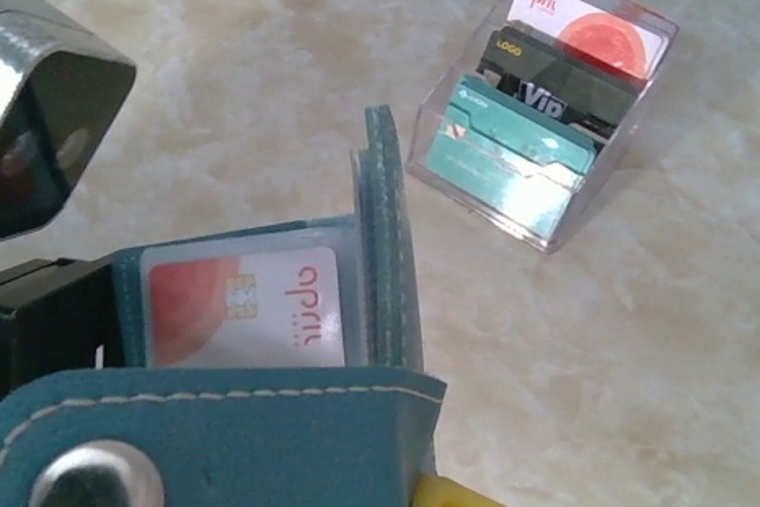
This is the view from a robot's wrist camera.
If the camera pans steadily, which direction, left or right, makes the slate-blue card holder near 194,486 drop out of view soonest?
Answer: right
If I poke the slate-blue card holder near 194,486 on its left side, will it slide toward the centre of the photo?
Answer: yes
